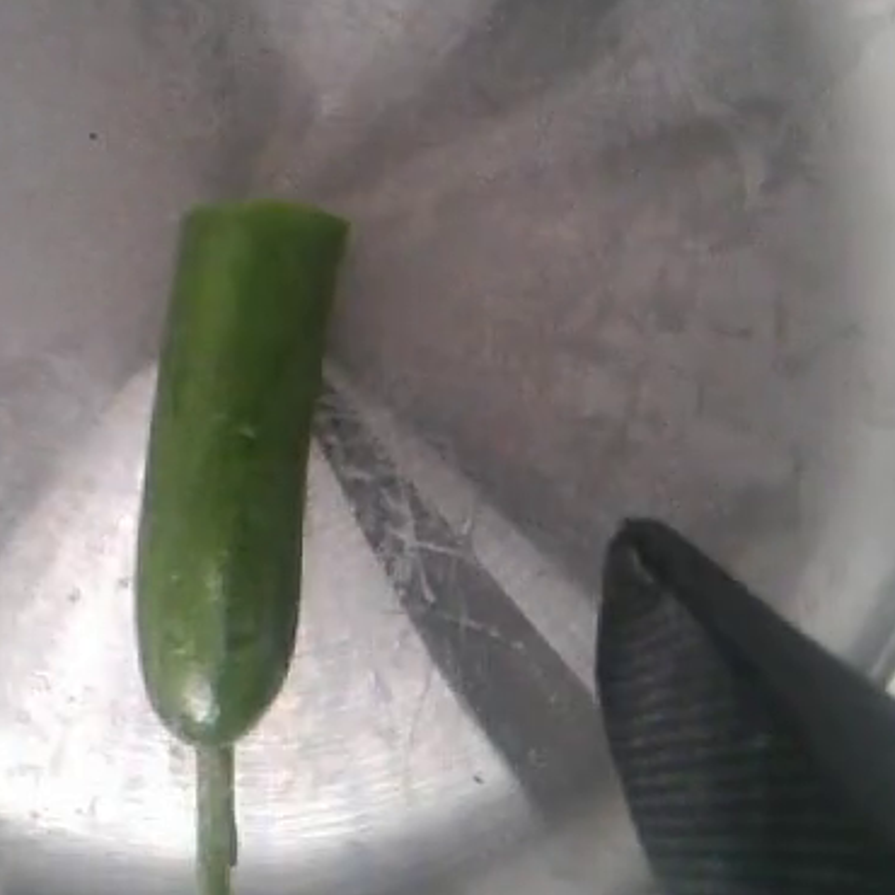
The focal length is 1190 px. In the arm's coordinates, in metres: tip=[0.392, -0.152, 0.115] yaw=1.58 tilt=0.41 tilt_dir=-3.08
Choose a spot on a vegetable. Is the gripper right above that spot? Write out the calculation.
Vegetable: pixel (221, 535)
Going straight down, the gripper lands at: (298, 512)
Error right in the image ~ -0.012 m
Error up in the image ~ -0.003 m
Image right, in the arm's axes = (cos(yaw), sin(yaw)) = (cos(1.58), sin(1.58)) = (-0.009, 1.000)
Image up, in the arm's axes = (-sin(yaw), cos(yaw)) = (-1.000, -0.009)
Move = error right * image right + error up * image up = -0.012 * (-0.009, 1.000) + (-0.003) * (-1.000, -0.009) = (0.003, -0.012) m
New position = tip + move = (0.392, -0.152) + (0.003, -0.012) = (0.395, -0.164) m
Length of the move = sqrt(0.003**2 + (-0.012)**2) = 0.012 m
Lined up (within 0.02 m)? 0.012 < 0.02, so yes
